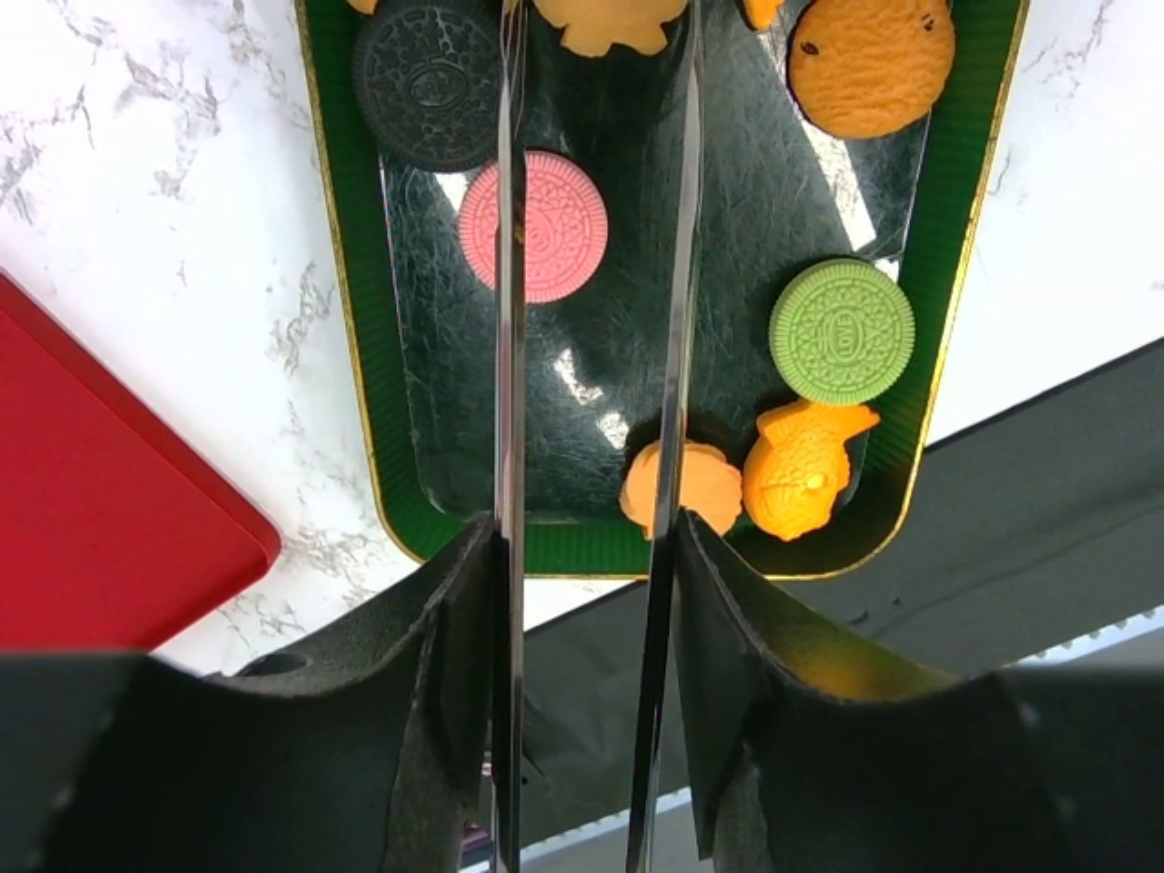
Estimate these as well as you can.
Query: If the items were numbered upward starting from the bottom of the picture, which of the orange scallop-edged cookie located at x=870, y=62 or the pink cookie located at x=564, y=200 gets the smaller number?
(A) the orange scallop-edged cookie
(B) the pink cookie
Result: B
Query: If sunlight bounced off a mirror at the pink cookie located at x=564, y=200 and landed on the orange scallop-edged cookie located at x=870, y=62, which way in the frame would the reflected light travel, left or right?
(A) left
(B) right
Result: B
